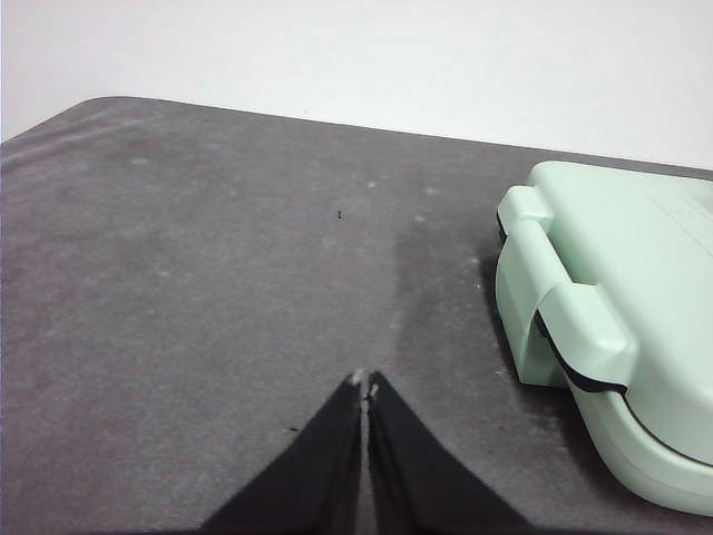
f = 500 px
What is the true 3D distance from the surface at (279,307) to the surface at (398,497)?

approx. 26.7 cm

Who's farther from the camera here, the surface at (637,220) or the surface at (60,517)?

the surface at (637,220)

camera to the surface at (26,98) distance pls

approx. 69.0 cm

